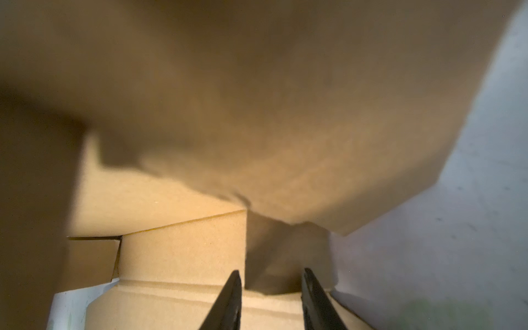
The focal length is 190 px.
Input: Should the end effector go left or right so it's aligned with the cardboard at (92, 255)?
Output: Left, I think.
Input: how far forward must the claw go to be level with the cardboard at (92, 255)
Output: 9.2 cm ahead.
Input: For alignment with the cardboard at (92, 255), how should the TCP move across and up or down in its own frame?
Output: It's 20.1 cm left and 8.8 cm down in the gripper's frame.
